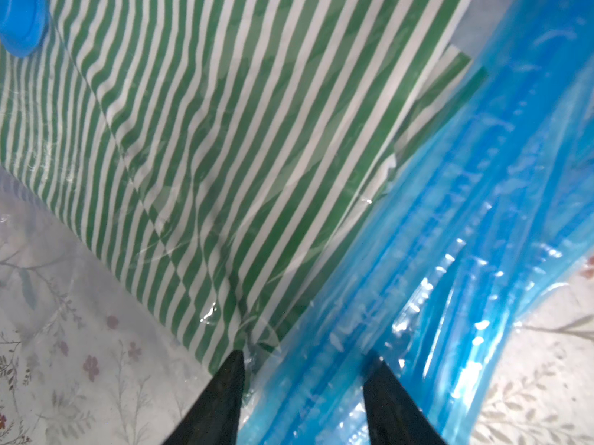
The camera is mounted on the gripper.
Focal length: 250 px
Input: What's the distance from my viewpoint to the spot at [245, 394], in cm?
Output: The distance from the camera to the spot at [245, 394] is 13.1 centimeters.
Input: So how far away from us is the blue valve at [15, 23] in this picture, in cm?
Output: The blue valve at [15, 23] has a depth from the camera of 13.2 centimeters.
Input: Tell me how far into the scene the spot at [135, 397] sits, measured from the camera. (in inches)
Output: The spot at [135, 397] appears at a camera distance of 6.6 inches.
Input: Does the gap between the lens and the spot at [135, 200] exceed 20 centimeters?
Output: No.
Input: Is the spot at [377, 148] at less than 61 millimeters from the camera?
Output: No.
